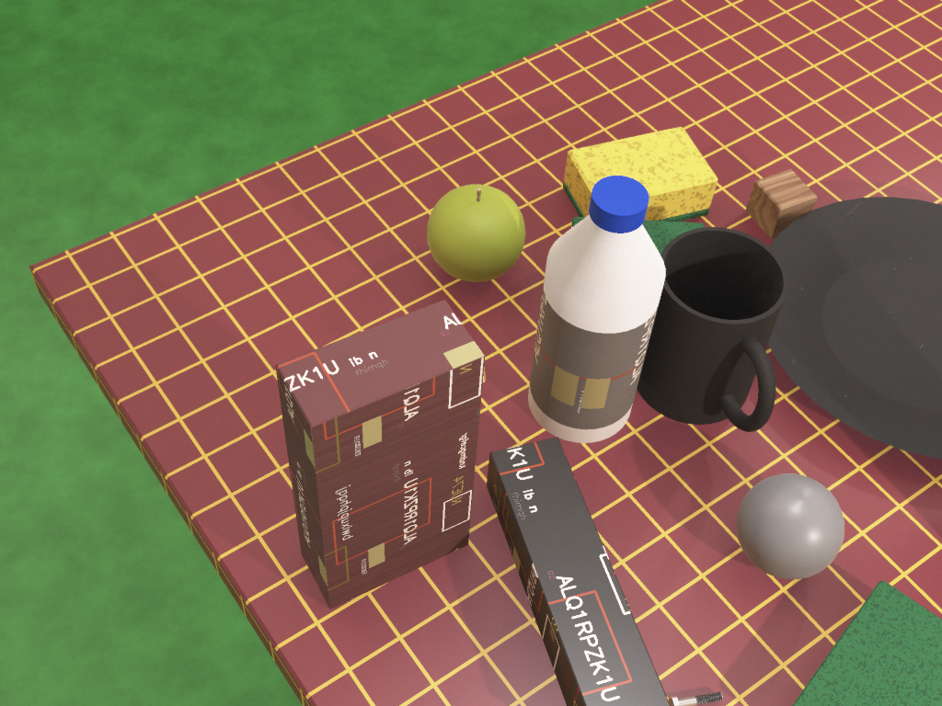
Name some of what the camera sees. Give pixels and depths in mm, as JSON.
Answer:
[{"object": "bottle", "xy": [596, 316], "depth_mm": 647}, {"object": "cube", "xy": [779, 201], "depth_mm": 838}]

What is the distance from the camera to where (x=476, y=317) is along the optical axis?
80.1cm

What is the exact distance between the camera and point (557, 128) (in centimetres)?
92.4

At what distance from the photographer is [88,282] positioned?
0.805 metres

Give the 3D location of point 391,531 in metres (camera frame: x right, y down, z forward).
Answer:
(-0.042, 0.095, 0.633)

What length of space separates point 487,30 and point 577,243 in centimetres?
152.4

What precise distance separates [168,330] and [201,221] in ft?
0.332

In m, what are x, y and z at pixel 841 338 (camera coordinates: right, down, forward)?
(0.249, -0.010, 0.799)

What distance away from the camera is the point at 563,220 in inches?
33.94

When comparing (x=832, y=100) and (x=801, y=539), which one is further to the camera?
(x=832, y=100)

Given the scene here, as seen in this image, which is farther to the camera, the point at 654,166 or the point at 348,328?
the point at 654,166

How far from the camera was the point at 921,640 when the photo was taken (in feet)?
2.100

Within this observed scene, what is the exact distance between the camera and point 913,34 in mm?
1020

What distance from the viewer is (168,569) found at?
1409mm

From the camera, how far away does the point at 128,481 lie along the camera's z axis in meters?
1.481

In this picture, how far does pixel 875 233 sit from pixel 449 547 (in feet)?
1.310

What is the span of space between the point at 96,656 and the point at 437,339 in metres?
0.947
